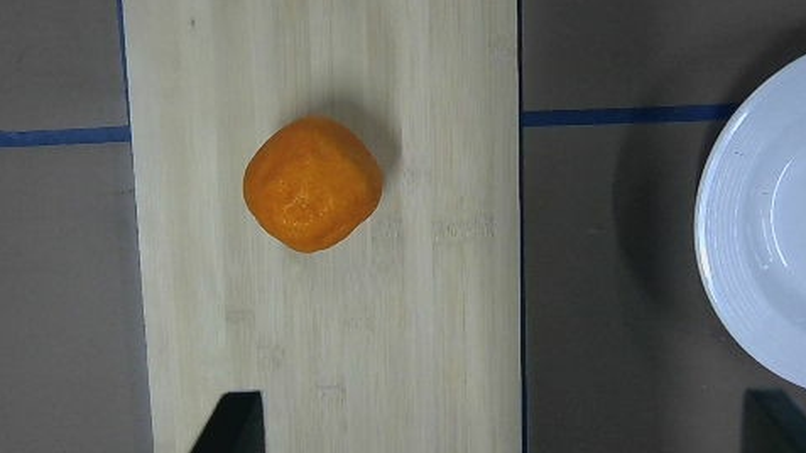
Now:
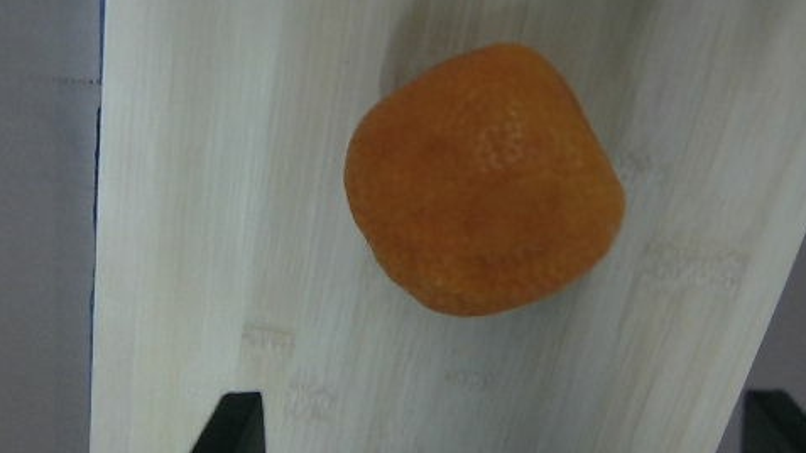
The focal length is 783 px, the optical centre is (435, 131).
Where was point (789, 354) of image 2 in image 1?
[547, 276]
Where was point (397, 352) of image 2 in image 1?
[313, 313]
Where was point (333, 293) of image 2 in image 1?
[270, 281]
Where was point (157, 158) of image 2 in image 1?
[166, 220]
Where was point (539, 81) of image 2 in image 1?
[322, 126]
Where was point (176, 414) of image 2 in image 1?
[196, 380]
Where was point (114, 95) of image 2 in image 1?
[140, 190]
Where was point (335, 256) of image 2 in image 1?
[266, 258]
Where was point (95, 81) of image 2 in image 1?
[132, 190]
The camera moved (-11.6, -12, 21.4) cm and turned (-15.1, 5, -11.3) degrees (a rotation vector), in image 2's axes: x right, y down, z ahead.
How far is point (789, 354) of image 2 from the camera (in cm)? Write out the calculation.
In image 1: (547, 276)
Lens distortion: small
Corrected for the turn = (547, 276) rotated by (15.1, -5, 11.3) degrees = (467, 81)
Disparity in x = 467 − 789 = -322 px
Pixels from centre = 467 − 435 = 32 px
Depth = (focal length × move right − pixels from centre × move ahead) ÷ disparity = (783 × (-11.6) − 32 × 21.4) ÷ (-322) = (-9082.8 − 684.8) ÷ (-322) = -9767.6 ÷ (-322) = 30.3 cm
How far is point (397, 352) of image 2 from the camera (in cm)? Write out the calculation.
In image 1: (313, 313)
Lens distortion: small
Corrected for the turn = (313, 313) rotated by (15.1, -5, 11.3) degrees = (232, 72)
Disparity in y = 72 − 352 = -280 px
Pixels from centre = 72 − 131 = -59 px
Depth = (focal length × move down − pixels from centre × move ahead) ÷ disparity = (783 × (-12) − (-59) × 21.4) ÷ (-280) = (-9396 − (-1262.6)) ÷ (-280) = -8133.4 ÷ (-280) = 29.0 cm
